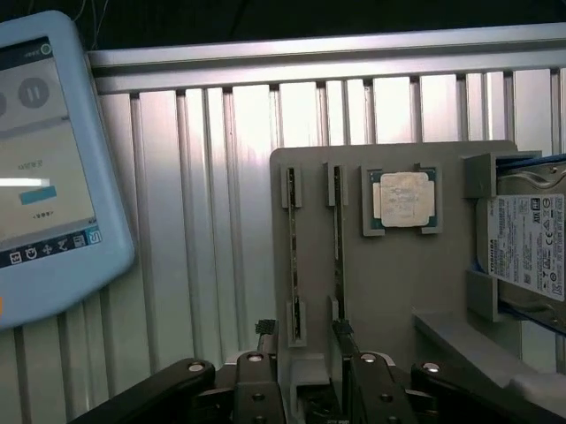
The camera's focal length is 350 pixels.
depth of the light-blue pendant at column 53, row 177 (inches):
10.5
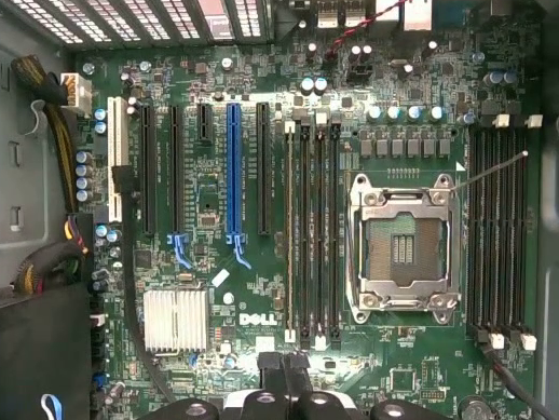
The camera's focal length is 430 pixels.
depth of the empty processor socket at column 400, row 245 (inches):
11.6
